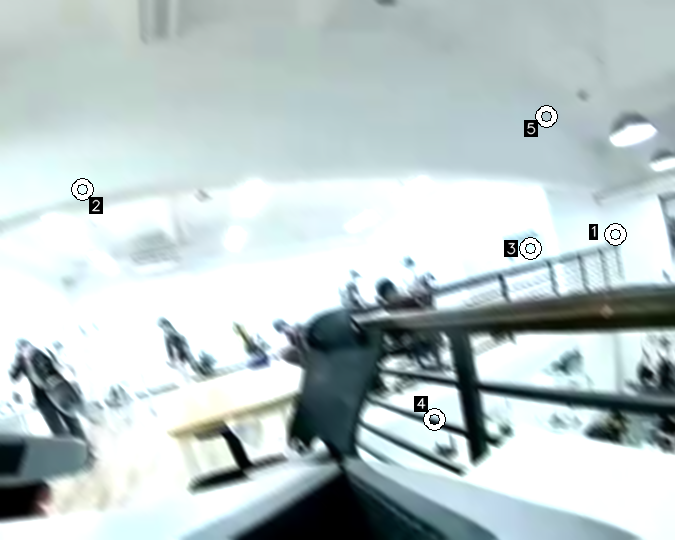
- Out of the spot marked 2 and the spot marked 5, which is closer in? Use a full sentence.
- The nearer to the camera, of the spot marked 2 and the spot marked 5, is the spot marked 2.
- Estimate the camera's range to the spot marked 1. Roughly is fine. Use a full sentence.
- In this image, the depth of the spot marked 1 is roughly 5.0 m.
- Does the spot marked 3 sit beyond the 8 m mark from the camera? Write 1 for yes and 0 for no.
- 0
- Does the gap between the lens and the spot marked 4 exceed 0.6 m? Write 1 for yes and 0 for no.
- 1
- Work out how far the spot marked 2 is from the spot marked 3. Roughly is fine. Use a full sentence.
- The distance from the spot marked 2 to the spot marked 3 is 6.1 m.
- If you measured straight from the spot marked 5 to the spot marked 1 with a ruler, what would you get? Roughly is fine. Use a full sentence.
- The spot marked 5 and the spot marked 1 are 3.1 m apart.
